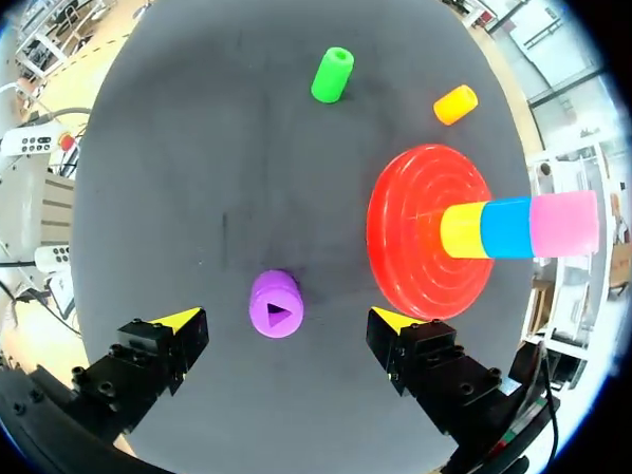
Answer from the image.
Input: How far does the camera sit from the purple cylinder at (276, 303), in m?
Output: About 0.114 metres.
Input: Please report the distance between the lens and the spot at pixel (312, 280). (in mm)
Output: About 174 millimetres.
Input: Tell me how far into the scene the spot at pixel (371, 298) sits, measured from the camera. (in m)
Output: About 0.182 metres.
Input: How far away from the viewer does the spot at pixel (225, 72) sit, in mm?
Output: About 161 millimetres.
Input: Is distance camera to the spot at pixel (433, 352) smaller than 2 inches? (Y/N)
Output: N.
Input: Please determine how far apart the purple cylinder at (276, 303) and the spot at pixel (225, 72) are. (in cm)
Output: About 21.2 centimetres.
